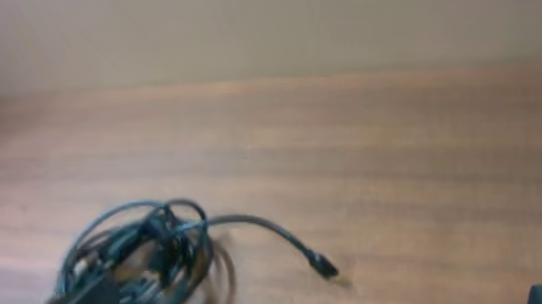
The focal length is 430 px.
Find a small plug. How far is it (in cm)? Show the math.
Pixel: (319, 262)
Opposite edges: (311, 254), (334, 277)
Span in pixels = sqrt((334 - 311)^2 + (277 - 254)^2) = 33 px
True span: about 2.5 cm
Depth = focal length * true span / span in pixels = 430 * 2.5 / 33 = 32.6 cm
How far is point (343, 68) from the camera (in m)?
0.640
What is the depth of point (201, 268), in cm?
37.8
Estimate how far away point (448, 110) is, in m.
0.505
